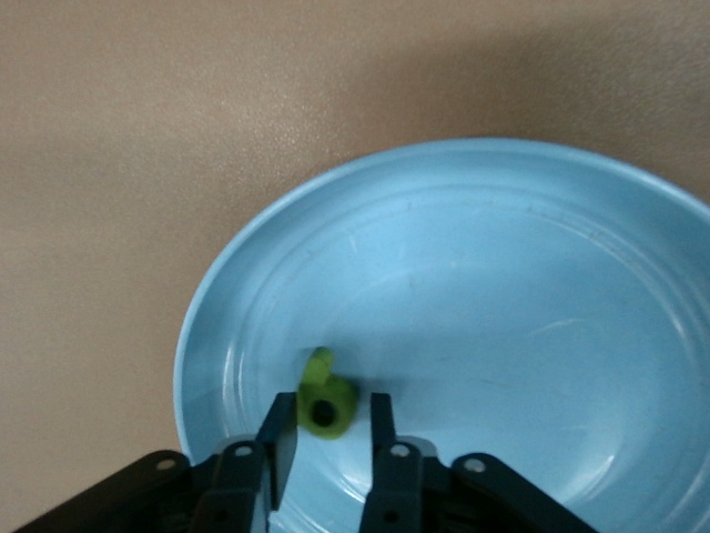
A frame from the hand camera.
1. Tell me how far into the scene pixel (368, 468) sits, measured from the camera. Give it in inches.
About 6.9 inches from the camera.
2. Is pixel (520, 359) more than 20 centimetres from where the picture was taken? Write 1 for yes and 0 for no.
0
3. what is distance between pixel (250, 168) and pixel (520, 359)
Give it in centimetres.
Roughly 11.5 centimetres in a straight line.
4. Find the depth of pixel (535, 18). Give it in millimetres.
That's 121 millimetres.
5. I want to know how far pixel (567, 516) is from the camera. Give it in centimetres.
9.1 centimetres, roughly.
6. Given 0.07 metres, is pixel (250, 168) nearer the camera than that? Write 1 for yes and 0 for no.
0
